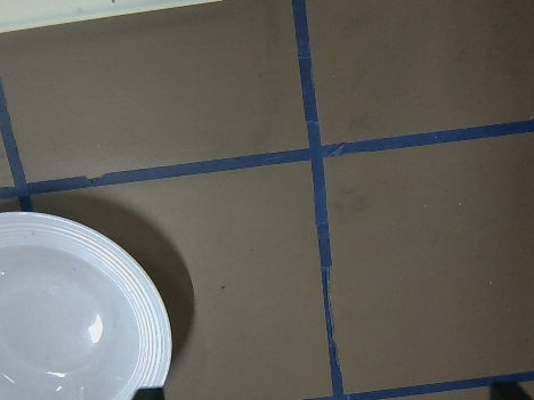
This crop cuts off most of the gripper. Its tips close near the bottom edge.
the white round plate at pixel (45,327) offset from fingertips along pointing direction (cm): 30
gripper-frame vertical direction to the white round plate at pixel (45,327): down
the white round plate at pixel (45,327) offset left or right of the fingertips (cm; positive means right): -22
